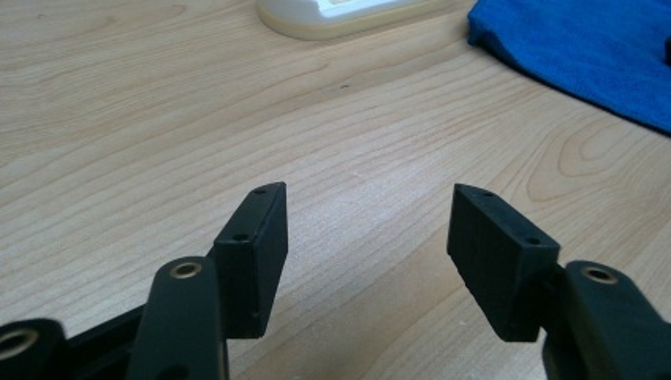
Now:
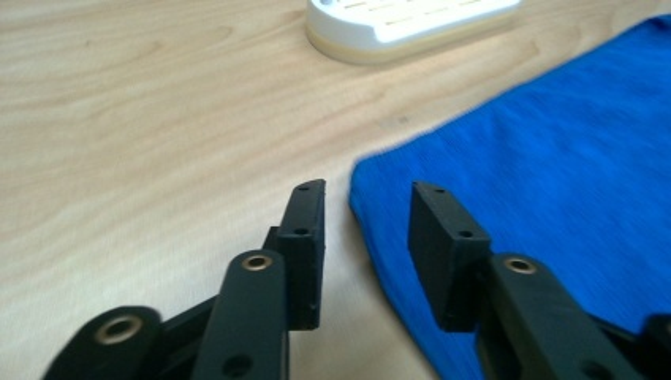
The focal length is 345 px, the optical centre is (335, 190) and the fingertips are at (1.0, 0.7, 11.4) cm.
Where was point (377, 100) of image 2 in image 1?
[322, 70]
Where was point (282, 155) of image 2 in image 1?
[229, 116]
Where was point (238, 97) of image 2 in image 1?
[189, 66]
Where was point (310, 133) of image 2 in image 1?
[257, 97]
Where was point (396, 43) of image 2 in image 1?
[341, 19]
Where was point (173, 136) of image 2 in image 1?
[125, 101]
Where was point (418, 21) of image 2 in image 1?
[363, 2]
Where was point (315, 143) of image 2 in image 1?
[261, 106]
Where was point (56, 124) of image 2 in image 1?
[6, 87]
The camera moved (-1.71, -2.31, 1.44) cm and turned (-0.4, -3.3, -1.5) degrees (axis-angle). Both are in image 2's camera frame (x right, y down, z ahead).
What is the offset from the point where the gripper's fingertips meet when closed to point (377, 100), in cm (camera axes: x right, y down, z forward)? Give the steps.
In image 1: (322, 70)
Lens distortion: small
Without the rotation = (322, 70) rotated by (0.4, 3.3, 1.5) degrees = (345, 67)
Disparity in y = 67 - 100 = -33 px
Pixels from centre = 67 - 190 = -123 px
Depth = (focal length * move down - pixels from centre * move ahead) / disparity = (345 * (-2.31) - (-123) * 1.44) / (-33) = (-796.95 - (-177.12)) / (-33) = -619.83 / (-33) = 18.8 cm
Right of the camera = (x - centre x) * depth / focal length = (377 - 335) * 18.8 / 345 = 2.3 cm
Down from the camera = (y - centre y) * depth / focal length = (100 - 190) * 18.8 / 345 = -4.9 cm
Offset = (right, down, depth) - fingertips = (2.3, -4.9, 18.8) - (1.0, 0.7, 11.4) = (1.3, -5.6, 7.4) cm
Would closing now pinch that exact spot? no
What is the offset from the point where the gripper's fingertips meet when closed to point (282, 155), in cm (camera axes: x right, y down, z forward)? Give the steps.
In image 1: (229, 116)
Lens distortion: small
Without the rotation = (229, 116) rotated by (0.4, 3.3, 1.5) degrees = (252, 112)
Disparity in y = 112 - 155 = -43 px
Pixels from centre = 112 - 190 = -78 px
Depth = (focal length * move down - pixels from centre * move ahead) / disparity = (345 * (-2.31) - (-78) * 1.44) / (-43) = (-796.95 - (-112.32)) / (-43) = -684.63 / (-43) = 15.9 cm
Right of the camera = (x - centre x) * depth / focal length = (282 - 335) * 15.9 / 345 = -2.4 cm
Down from the camera = (y - centre y) * depth / focal length = (155 - 190) * 15.9 / 345 = -1.6 cm
Offset = (right, down, depth) - fingertips = (-2.4, -1.6, 15.9) - (1.0, 0.7, 11.4) = (-3.4, -2.3, 4.5) cm
Would closing now pinch that exact spot? no
